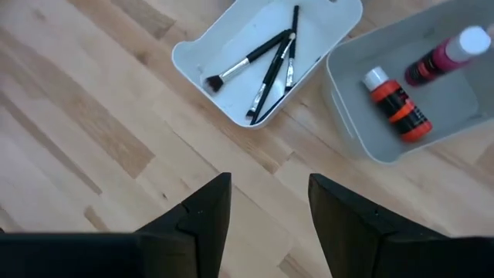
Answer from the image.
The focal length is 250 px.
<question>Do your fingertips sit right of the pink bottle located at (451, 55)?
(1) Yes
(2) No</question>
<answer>2</answer>
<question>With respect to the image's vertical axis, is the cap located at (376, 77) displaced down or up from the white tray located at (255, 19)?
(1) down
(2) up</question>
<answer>1</answer>
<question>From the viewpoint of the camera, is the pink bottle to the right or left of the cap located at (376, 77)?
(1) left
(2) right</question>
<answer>2</answer>
